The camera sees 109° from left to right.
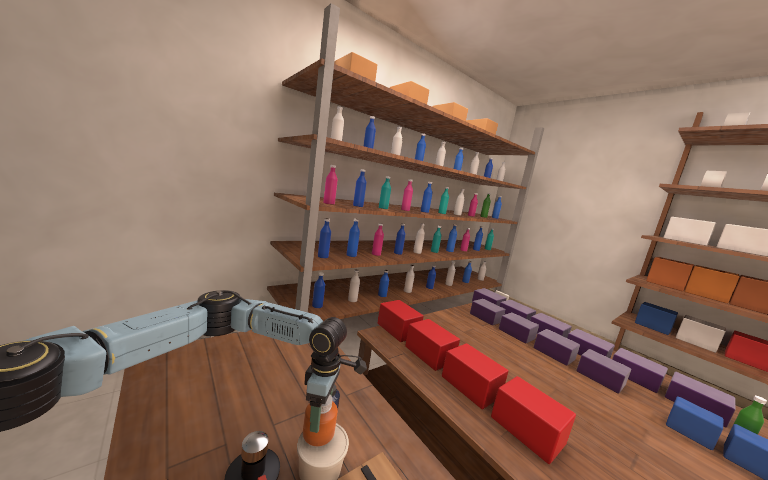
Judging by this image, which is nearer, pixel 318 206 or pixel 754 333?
pixel 318 206

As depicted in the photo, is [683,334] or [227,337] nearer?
[227,337]

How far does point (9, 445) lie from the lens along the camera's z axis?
134.7 centimetres

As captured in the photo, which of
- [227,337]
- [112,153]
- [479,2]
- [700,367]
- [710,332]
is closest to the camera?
[227,337]

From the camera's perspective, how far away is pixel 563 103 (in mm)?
3767

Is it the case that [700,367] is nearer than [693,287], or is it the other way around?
[693,287]

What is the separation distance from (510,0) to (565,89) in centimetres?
188.0

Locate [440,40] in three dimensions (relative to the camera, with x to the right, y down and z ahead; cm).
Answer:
(56.7, -200.2, 276.1)

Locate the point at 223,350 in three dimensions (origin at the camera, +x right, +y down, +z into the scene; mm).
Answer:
(-622, 428, 1066)

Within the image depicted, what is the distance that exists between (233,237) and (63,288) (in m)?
1.023

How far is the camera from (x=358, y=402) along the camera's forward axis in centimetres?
91.9

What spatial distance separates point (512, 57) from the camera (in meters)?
2.867

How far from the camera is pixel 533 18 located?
2.225m

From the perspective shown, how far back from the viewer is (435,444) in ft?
4.687

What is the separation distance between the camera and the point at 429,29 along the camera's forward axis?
8.537 ft

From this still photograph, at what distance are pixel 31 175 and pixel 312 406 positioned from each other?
2.230 metres

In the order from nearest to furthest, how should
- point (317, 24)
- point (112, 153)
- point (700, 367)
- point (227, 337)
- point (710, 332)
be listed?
point (227, 337) < point (112, 153) < point (317, 24) < point (710, 332) < point (700, 367)

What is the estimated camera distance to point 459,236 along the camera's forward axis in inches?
165.91

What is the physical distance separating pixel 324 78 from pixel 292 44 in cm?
86.0

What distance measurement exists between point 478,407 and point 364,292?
1637mm

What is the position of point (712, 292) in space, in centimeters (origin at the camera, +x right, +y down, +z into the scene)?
(296.2, 47.3, 248.0)

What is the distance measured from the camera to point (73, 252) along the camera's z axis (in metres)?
1.764

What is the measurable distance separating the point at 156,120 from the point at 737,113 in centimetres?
465.9
